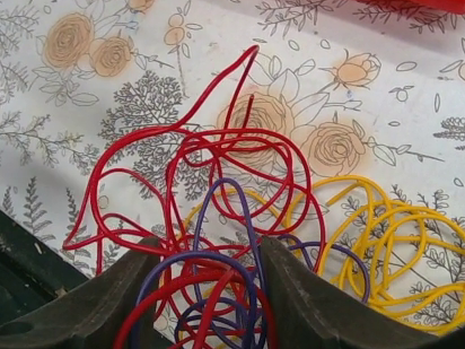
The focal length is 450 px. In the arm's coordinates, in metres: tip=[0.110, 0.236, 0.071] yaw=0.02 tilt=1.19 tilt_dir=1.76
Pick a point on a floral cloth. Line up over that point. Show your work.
Floral cloth: pixel (12, 76)
Going straight down, the gripper lands at: (262, 267)
Offset right in the picture ≈ -0.168 m
Offset up in the picture ≈ 0.135 m
Picture right, in the arm's axes = (cos(yaw), sin(yaw)) = (cos(0.02), sin(0.02)) = (1.000, 0.020)
Picture up, in the arm's axes = (-sin(yaw), cos(yaw)) = (-0.020, 1.000)
Move = offset right * picture right + offset up * picture up = -0.168 * (1.000, 0.020) + 0.135 * (-0.020, 1.000) = (-0.171, 0.132) m
Target = tip + move = (0.110, 0.236) + (-0.171, 0.132) = (-0.061, 0.368) m
Distance to move = sqrt((-0.171)^2 + 0.132^2) = 0.216 m
Already lined up (within 0.02 m)? 0.216 >= 0.02, so no
